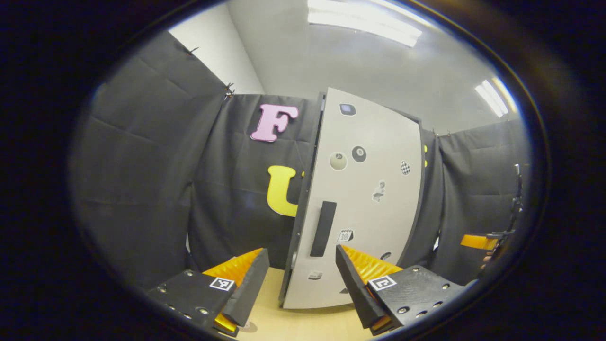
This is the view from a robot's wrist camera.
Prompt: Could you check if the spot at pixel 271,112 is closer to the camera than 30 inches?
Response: no

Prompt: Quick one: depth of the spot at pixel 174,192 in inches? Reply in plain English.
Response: The distance from the camera to the spot at pixel 174,192 comes out to 26.0 inches.

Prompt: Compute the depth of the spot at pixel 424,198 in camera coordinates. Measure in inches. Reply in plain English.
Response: From the viewpoint of this photo, the spot at pixel 424,198 is 33.2 inches away.

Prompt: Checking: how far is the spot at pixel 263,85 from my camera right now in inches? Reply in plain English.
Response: From the lens, the spot at pixel 263,85 is about 89.9 inches away.

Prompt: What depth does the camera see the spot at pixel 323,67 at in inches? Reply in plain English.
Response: The spot at pixel 323,67 has a depth from the camera of 65.7 inches.

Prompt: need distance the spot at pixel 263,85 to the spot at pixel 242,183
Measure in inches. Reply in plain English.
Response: A straight line from the spot at pixel 263,85 to the spot at pixel 242,183 would be 94.9 inches long.

